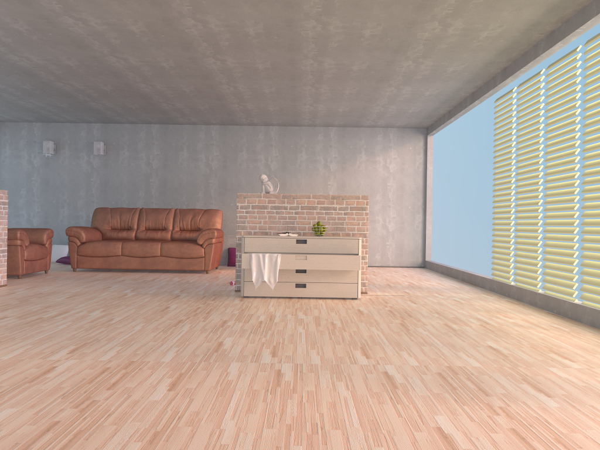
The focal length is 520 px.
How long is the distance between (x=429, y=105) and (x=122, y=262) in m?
4.95

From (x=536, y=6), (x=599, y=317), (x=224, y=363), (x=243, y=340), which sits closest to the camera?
(x=224, y=363)

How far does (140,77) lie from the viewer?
20.5ft

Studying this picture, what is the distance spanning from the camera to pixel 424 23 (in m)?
4.44

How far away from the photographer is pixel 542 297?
4690 mm

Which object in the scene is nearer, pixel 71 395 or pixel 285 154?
pixel 71 395

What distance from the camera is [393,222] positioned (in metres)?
9.20

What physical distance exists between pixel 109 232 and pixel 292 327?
5328 millimetres

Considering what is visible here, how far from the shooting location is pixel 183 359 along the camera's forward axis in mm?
2773

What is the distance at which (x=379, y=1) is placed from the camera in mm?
4030

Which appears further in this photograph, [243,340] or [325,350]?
[243,340]

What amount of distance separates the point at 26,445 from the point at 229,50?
14.1ft

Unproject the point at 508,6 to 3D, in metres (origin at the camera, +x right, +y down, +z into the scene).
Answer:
(1.63, -1.72, 4.08)

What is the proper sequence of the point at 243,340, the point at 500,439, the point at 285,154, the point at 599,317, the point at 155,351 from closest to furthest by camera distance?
the point at 500,439, the point at 155,351, the point at 243,340, the point at 599,317, the point at 285,154

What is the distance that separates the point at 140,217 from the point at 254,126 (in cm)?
256

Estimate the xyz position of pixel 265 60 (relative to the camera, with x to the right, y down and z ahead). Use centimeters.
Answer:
(-36, -175, 553)

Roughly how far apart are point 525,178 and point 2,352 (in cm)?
466

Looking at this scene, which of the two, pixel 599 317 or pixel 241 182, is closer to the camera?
pixel 599 317

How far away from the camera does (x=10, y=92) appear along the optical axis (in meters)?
7.07

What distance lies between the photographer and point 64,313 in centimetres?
409

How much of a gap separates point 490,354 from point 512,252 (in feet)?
9.20

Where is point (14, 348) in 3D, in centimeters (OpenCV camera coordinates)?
(-161, 70, 294)

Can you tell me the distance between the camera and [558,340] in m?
3.40
